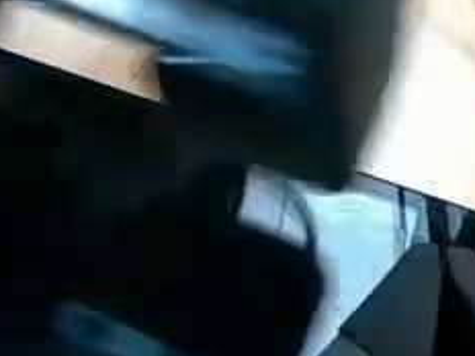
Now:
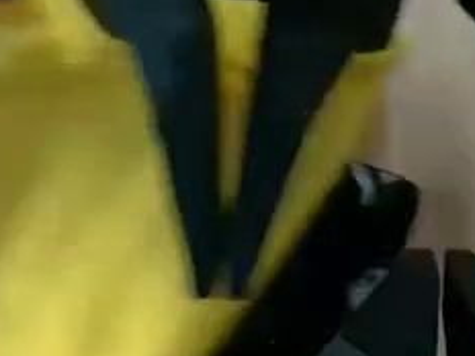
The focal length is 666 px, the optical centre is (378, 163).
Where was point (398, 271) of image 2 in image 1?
on the gripper
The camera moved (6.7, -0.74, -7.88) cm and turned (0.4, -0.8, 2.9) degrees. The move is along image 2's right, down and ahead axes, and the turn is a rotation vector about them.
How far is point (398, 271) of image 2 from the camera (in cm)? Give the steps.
Match in image 1: it moves with the camera, so can't triangulate
Depth by eye ~ 9.6 cm
